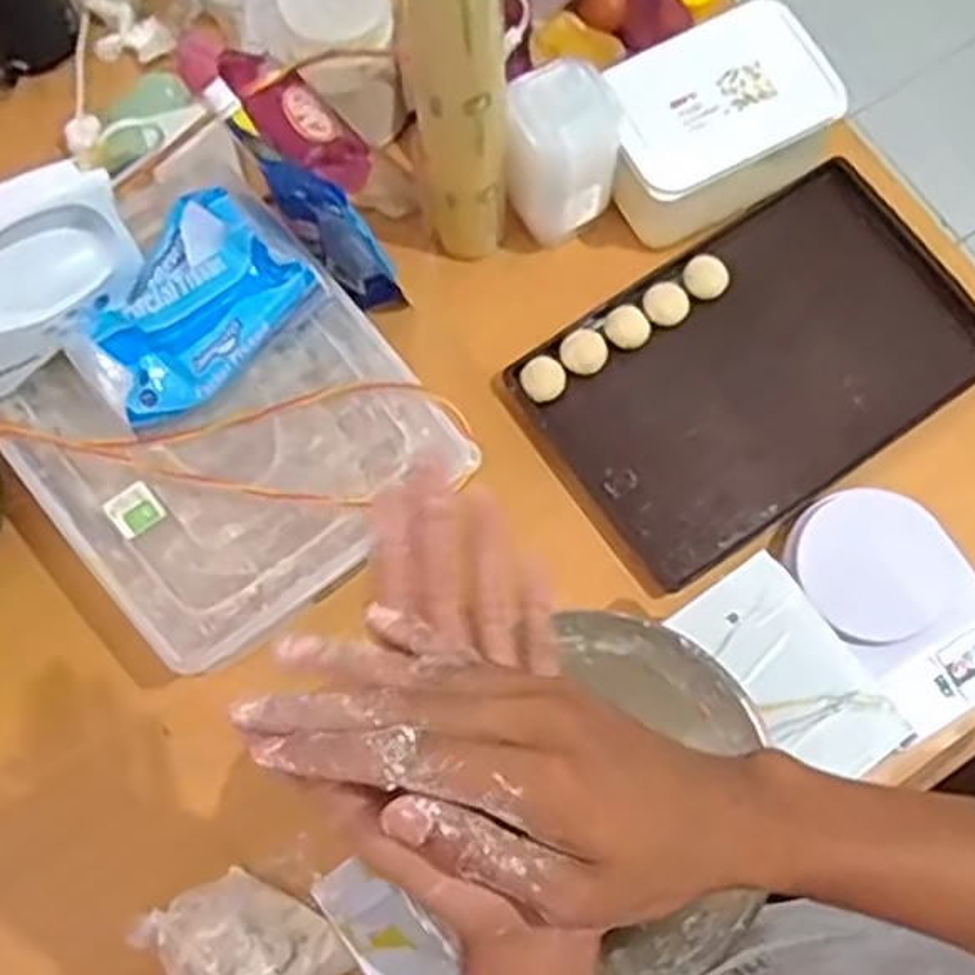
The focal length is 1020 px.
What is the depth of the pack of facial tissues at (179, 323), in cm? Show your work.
Opposite edges: (103, 396), (275, 227)
Actual span: about 18.1 cm
Span in the image = sqrt((275 - 103)^2 + (396 - 227)^2) = 241 px
Depth = focal length * actual span / span in the image = 1020 * 18.1 / 241 = 76.6 cm
